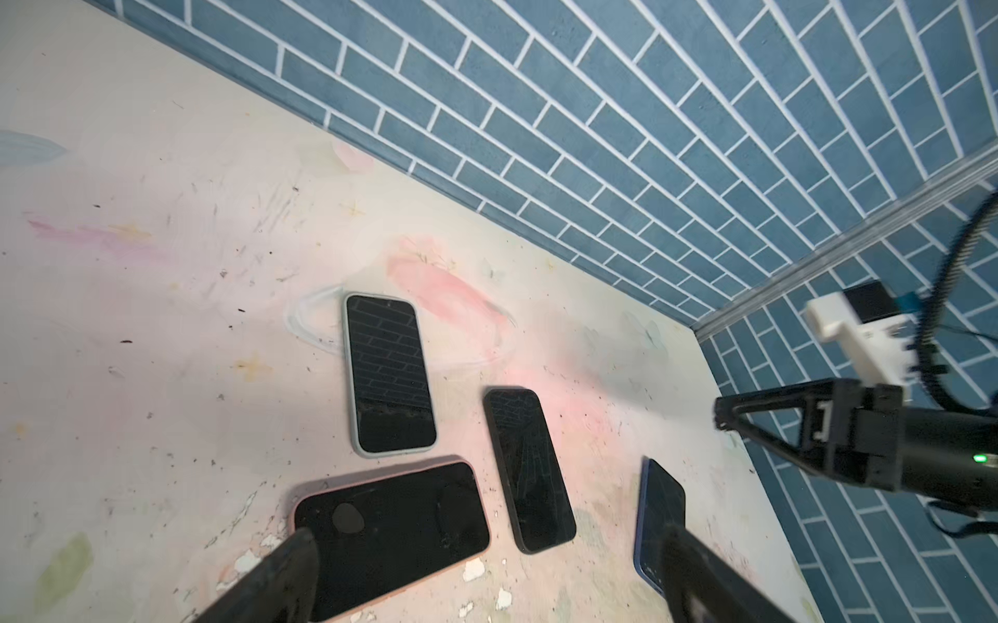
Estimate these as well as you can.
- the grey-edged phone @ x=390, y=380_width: 2.8 inches
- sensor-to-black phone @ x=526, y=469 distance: 14.0 inches
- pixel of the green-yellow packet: not in this picture
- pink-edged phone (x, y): x=391, y=531
